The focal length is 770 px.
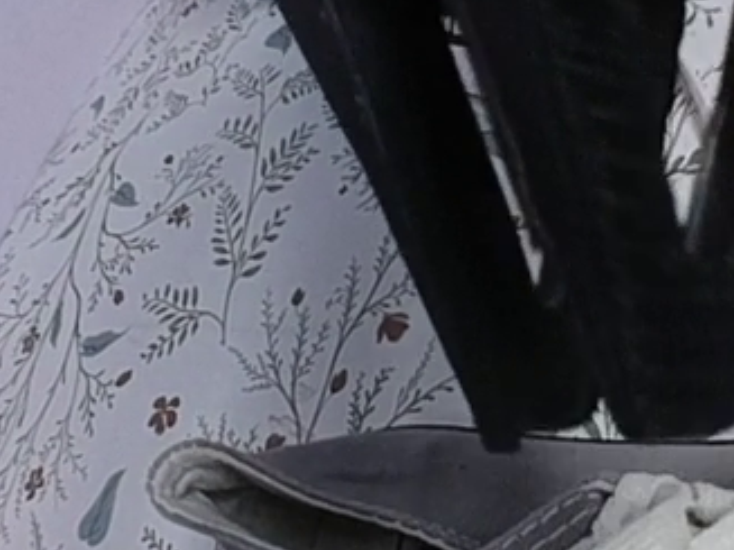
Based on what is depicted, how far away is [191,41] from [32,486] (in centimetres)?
28.8

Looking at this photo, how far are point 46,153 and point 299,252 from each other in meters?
0.298

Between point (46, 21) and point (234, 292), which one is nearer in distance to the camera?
point (234, 292)

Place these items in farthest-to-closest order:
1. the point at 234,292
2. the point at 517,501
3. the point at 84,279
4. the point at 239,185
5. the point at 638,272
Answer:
the point at 84,279
the point at 239,185
the point at 234,292
the point at 517,501
the point at 638,272

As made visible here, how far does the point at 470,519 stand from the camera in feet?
0.477

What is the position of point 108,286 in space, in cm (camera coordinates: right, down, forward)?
(-12.4, 0.6, 35.4)

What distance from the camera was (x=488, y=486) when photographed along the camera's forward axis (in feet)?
0.495

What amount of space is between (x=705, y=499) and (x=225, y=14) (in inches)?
17.29

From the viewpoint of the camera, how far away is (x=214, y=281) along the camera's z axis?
309 millimetres

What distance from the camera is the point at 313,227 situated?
293 mm

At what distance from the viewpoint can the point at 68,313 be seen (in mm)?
364

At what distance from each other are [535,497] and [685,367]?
92 millimetres

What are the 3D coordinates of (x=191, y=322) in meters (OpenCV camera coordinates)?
(-0.071, 0.019, 0.303)

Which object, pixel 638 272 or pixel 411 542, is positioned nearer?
pixel 638 272

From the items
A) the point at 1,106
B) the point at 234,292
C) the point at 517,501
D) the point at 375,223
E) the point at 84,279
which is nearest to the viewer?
the point at 517,501

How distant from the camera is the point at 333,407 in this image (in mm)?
238

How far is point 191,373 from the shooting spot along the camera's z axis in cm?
28.5

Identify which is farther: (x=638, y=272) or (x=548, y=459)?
(x=548, y=459)

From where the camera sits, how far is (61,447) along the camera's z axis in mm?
308

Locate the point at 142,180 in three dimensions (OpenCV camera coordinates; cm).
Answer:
(-12.0, -4.9, 39.4)

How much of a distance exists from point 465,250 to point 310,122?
0.866ft

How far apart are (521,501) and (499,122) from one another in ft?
0.335

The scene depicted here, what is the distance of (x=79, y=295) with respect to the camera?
36.6 cm
